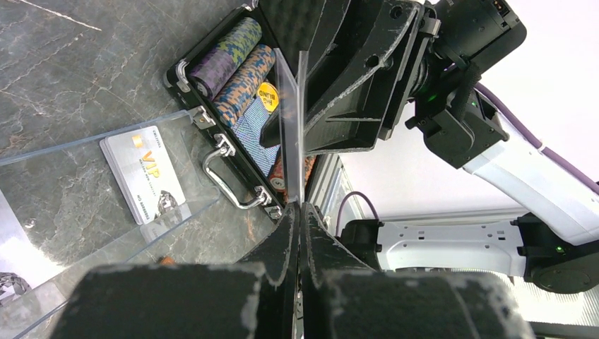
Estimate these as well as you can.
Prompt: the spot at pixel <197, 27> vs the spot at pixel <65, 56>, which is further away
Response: the spot at pixel <197, 27>

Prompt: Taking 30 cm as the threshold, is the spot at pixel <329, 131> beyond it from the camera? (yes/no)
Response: no

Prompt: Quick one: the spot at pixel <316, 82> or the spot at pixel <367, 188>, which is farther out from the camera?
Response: the spot at pixel <367, 188>

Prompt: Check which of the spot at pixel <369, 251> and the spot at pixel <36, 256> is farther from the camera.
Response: the spot at pixel <369, 251>

